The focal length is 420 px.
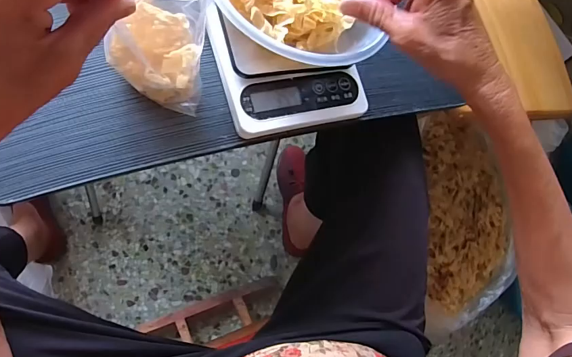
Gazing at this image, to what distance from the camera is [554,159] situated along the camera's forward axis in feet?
4.307

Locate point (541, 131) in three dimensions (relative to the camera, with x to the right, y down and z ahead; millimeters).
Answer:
(782, -162, 1091)

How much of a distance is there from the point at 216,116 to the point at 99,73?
4.55 inches

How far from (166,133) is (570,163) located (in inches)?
57.61

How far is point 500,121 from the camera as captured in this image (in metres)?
0.262

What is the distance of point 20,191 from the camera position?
0.305 m

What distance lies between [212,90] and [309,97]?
0.090 meters

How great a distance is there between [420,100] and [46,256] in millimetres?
702

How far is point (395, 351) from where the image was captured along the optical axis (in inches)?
18.02

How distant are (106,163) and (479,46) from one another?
0.309 m

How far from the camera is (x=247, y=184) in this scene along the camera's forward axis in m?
0.909

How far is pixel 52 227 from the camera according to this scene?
2.377 feet

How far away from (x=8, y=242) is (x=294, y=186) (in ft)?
1.861

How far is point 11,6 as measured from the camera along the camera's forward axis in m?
0.119

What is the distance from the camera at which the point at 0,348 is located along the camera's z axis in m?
0.267

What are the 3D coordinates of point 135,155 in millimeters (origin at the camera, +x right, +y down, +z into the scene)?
(-131, -22, 348)

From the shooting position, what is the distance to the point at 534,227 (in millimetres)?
279

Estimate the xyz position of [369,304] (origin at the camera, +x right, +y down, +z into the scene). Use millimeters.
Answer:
(99, 143, 460)
